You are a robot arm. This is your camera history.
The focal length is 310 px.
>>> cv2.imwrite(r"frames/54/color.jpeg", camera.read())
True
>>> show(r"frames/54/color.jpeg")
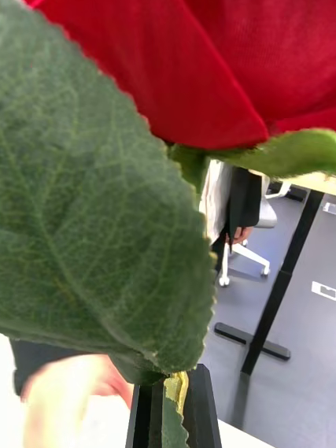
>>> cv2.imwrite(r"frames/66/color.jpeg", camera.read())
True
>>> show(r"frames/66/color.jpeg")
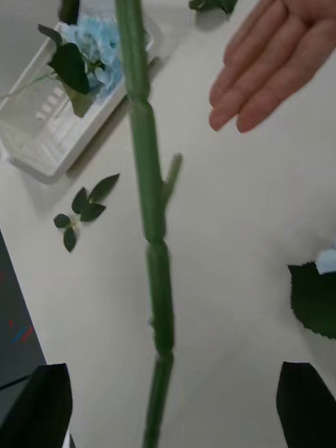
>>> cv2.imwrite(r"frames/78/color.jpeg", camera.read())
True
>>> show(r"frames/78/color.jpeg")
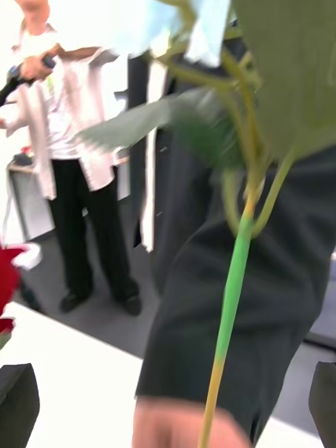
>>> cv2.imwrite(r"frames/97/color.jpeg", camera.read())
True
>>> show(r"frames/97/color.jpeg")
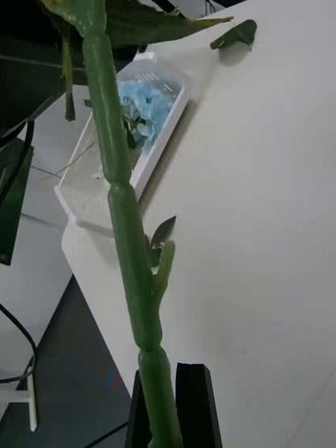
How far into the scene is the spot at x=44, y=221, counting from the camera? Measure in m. 2.44
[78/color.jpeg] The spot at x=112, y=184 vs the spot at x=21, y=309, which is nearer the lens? spot at x=21, y=309
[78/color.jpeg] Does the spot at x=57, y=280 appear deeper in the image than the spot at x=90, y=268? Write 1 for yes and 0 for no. 1
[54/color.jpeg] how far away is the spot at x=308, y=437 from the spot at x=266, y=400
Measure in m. 0.19
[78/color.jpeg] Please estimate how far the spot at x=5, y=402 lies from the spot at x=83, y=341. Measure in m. 0.55
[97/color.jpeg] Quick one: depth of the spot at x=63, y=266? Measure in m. 2.74
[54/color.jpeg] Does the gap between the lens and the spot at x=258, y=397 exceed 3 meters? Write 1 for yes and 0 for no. 0
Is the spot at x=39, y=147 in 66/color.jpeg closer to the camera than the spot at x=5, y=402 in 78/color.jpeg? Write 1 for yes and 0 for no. 0
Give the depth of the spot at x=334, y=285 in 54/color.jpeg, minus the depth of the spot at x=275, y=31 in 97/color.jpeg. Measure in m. 1.75
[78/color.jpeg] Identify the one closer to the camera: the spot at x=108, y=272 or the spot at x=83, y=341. spot at x=83, y=341
